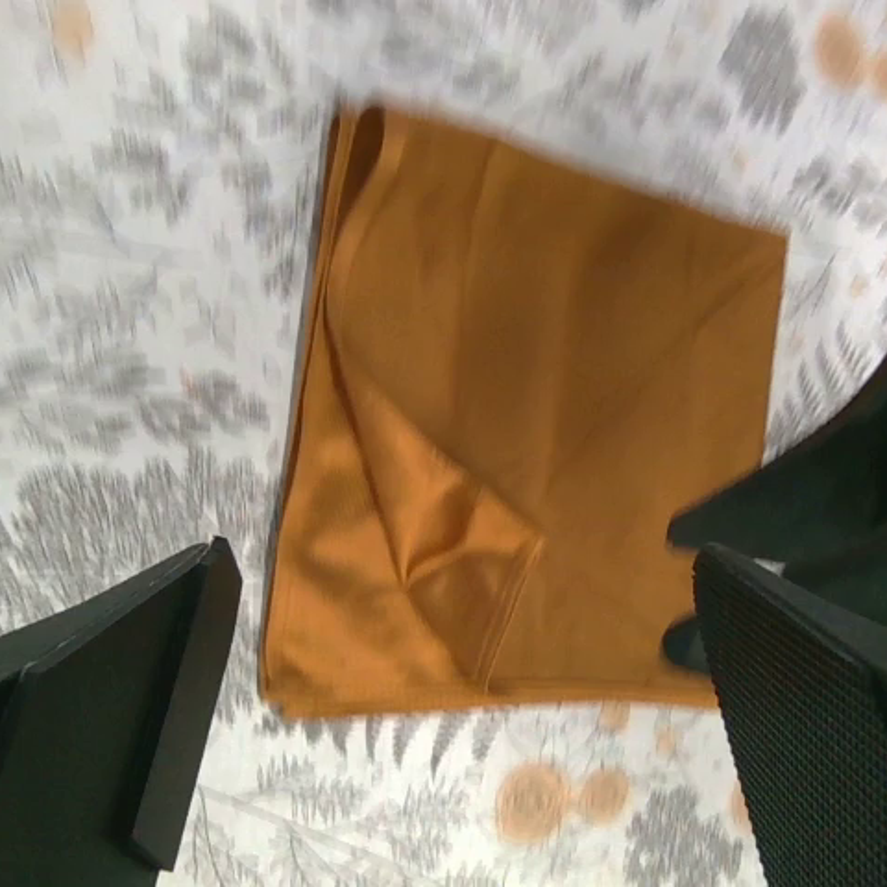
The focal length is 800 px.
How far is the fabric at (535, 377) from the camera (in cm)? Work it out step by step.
Physical span ≈ 24.2 cm
Edges: (491, 701), (565, 167)
Span in the image = √((565 − 491)² + (701 − 167)²) = 539 px
Depth = focal length × physical span / span in the image = 800 × 24.2 / 539 = 35.9 cm
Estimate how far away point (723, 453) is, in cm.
40.6
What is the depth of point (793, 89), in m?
0.422
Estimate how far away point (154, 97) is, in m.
0.283
